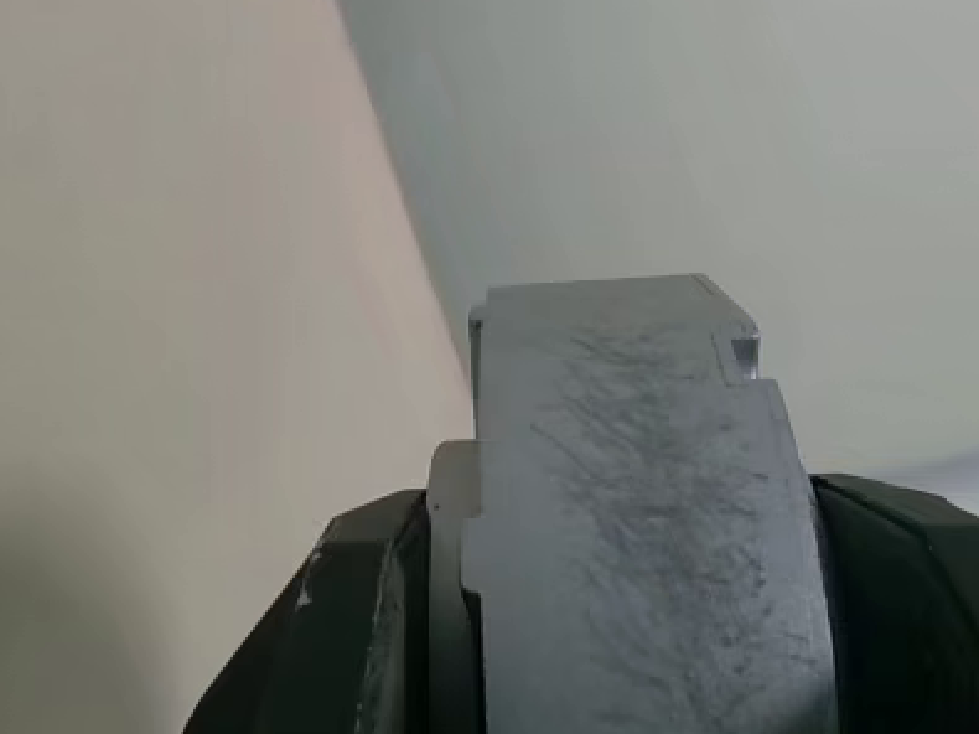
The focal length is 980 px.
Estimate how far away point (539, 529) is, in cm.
8.2
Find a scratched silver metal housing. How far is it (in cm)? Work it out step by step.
Location: (640, 554)
Opposite edges: (484, 634), (825, 600)
Span in the image = sqrt((825 - 484)^2 + (634 - 600)^2) = 343 px
Real span ≈ 2.8 cm
Depth = focal length * real span / span in the image = 980 * 2.8 / 343 = 8.0 cm
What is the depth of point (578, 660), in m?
0.076
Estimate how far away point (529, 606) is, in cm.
7.8
